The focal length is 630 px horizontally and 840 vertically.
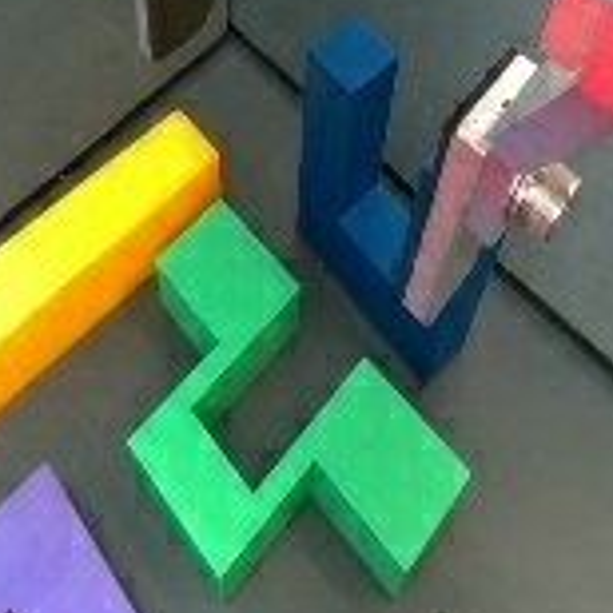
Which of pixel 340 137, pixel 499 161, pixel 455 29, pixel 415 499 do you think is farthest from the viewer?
pixel 455 29

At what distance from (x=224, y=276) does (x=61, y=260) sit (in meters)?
0.080

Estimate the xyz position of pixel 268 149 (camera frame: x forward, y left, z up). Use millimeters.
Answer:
(386, 24, 74)

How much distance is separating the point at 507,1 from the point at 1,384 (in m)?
0.304

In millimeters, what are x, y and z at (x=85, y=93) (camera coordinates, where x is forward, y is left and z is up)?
(363, 134, 97)

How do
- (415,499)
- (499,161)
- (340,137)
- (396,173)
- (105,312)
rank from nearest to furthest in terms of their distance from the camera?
(499,161) < (415,499) < (340,137) < (105,312) < (396,173)

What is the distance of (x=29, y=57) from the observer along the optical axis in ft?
1.120

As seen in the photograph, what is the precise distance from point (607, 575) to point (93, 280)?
0.851ft

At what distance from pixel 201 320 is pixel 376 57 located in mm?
122

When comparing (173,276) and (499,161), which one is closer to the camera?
(499,161)

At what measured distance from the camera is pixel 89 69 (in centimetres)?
36.3

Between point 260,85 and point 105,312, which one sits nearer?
point 105,312

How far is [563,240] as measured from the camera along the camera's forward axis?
0.338 meters

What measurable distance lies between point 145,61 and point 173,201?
0.102 m

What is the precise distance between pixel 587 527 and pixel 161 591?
0.194 metres

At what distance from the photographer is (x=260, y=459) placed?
30.1cm

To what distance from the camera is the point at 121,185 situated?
1.043 ft

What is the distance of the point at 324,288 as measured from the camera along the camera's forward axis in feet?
1.131

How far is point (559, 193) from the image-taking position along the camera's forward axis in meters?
0.116

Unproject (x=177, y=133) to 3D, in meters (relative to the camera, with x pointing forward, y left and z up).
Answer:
(0.335, 0.071, 0.071)

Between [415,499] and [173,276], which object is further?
[173,276]

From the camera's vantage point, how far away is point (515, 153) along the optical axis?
0.110 m

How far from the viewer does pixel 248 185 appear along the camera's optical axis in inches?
14.70
